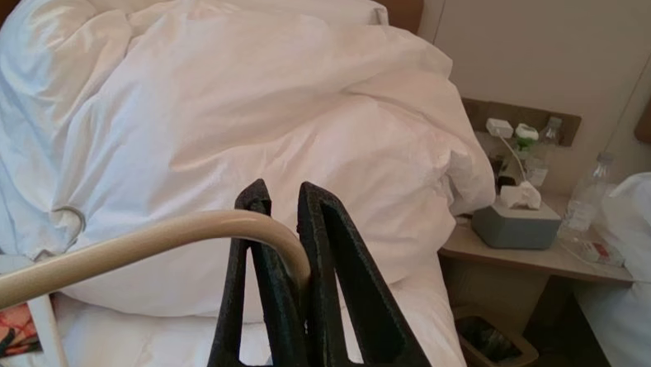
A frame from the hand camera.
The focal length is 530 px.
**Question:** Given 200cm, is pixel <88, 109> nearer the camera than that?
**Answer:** Yes

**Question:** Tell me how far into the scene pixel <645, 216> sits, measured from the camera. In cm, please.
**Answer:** 131.7cm

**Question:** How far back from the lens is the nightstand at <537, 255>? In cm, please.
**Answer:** 134.6cm

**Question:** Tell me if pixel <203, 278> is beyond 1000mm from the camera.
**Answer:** No

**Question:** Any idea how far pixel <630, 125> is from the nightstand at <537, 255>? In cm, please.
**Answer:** 53.9cm

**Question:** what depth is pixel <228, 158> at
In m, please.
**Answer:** 0.762m

